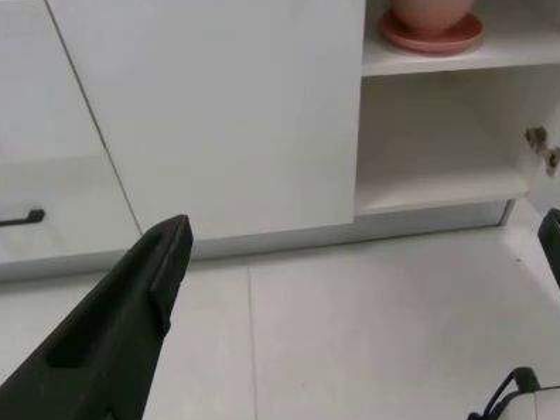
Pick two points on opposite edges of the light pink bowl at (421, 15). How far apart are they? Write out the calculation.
Real span ≈ 10.4 cm
Opposite edges: (398, 15), (464, 15)
Span in the image = 464 − 398 = 66 px
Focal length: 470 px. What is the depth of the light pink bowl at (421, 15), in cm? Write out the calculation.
Distance from the camera = focal length × real span ÷ span in the image = 470 × 10.4 ÷ 66 = 74.1 cm
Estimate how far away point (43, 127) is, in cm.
64.8
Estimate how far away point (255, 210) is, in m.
0.82
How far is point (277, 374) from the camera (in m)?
0.79
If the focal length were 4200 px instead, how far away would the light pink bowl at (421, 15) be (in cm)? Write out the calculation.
Distance from the camera = focal length × real span ÷ span in the image = 4200 × 10.4 ÷ 66 = 661.8 cm
